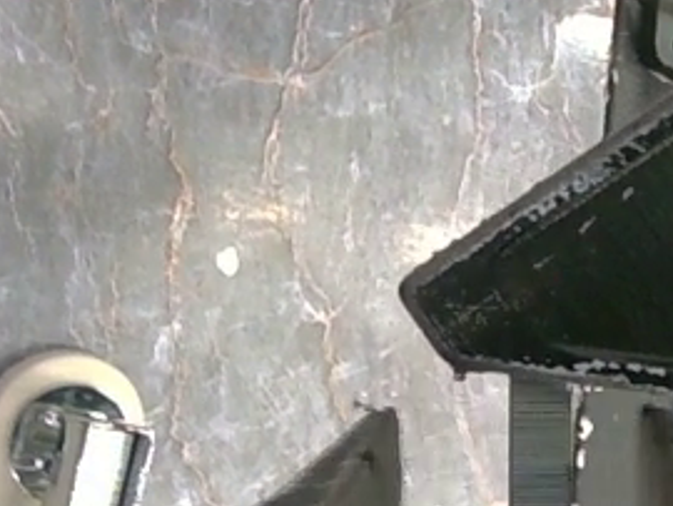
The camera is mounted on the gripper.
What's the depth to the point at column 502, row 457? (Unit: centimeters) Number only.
33.6
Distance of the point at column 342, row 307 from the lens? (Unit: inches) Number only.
11.8
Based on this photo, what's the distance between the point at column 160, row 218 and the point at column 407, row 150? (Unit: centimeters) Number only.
8.6
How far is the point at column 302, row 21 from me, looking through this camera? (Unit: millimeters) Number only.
296
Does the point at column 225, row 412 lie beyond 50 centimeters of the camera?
no
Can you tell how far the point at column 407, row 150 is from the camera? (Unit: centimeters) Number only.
31.6
